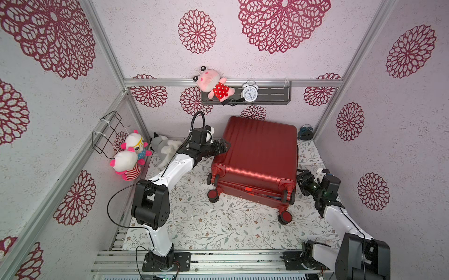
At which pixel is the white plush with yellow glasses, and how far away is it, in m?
(134, 142), 0.952 m
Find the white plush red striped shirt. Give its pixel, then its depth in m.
(124, 162), 0.867 m
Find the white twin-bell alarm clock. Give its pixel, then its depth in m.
(250, 89), 0.921 m
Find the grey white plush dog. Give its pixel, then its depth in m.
(160, 144), 1.076 m
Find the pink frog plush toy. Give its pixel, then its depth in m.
(211, 82), 0.849 m
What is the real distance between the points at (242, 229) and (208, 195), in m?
0.236
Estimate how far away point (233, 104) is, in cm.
95.6
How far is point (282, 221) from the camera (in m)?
0.843
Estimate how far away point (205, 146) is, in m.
0.777
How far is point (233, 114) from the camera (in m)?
1.141
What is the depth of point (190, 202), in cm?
93.6
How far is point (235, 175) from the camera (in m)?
0.796
